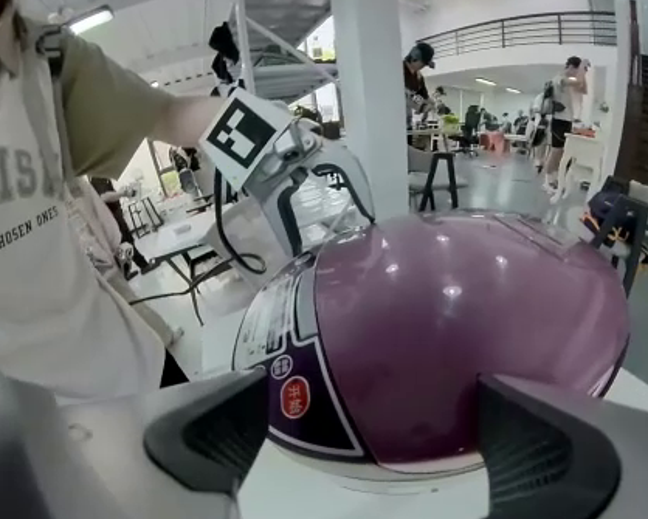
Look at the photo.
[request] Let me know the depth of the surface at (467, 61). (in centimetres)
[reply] 426.8
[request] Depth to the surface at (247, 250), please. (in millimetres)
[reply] 908
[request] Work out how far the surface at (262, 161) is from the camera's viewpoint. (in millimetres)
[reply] 243
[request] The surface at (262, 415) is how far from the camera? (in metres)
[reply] 0.082
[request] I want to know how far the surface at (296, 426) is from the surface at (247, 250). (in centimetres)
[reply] 85.6
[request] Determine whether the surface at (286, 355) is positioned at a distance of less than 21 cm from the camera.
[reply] Yes
